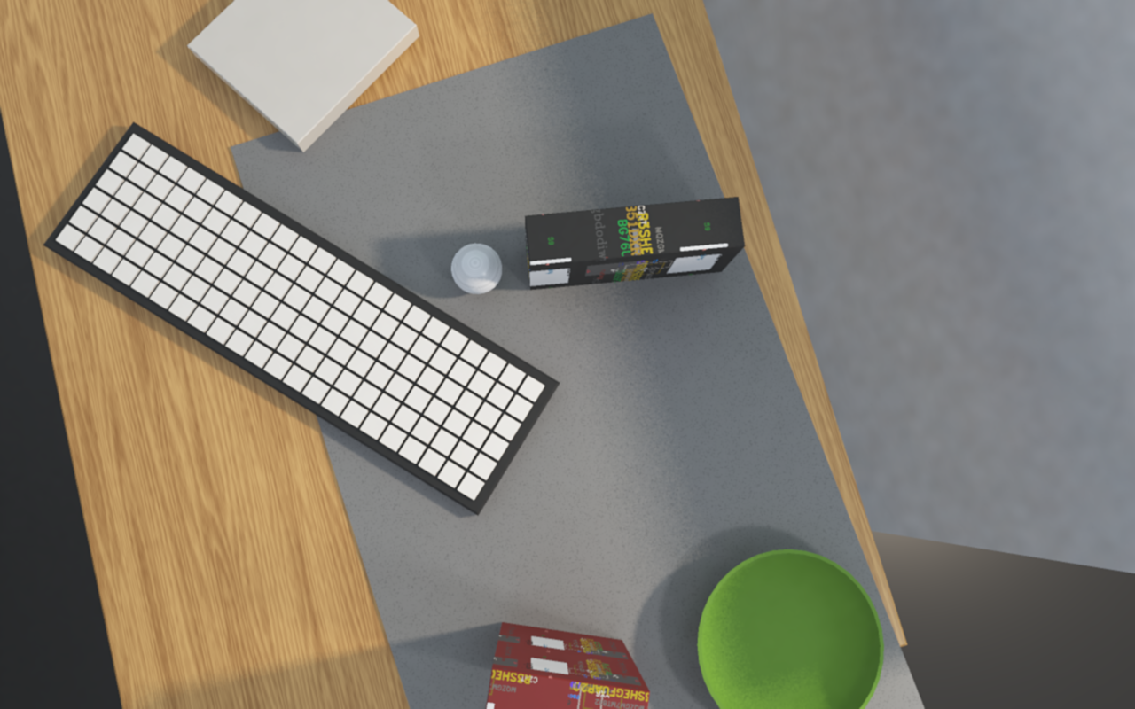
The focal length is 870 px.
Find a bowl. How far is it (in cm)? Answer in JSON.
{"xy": [790, 635], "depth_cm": 72.2}
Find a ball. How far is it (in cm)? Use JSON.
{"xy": [476, 268], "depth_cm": 71.7}
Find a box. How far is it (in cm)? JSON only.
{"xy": [563, 672], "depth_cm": 56.5}
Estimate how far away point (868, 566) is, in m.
0.74
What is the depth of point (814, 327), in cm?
141.4
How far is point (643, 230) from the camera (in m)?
0.68
